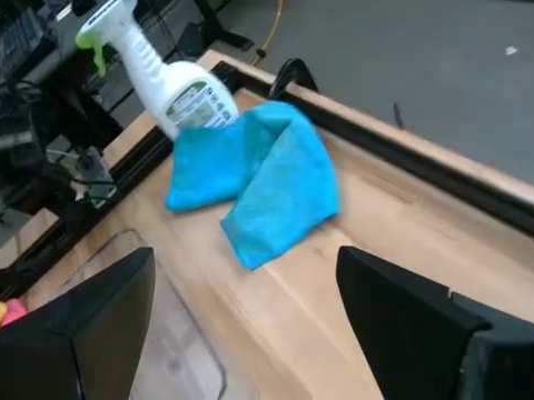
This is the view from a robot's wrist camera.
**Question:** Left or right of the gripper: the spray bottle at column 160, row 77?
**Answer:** Left

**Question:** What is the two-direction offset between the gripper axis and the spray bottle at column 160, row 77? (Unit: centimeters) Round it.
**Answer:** Left by 9 centimeters, then up by 4 centimeters

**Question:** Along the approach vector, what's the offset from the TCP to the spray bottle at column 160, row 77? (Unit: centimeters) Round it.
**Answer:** Approx. 41 centimeters

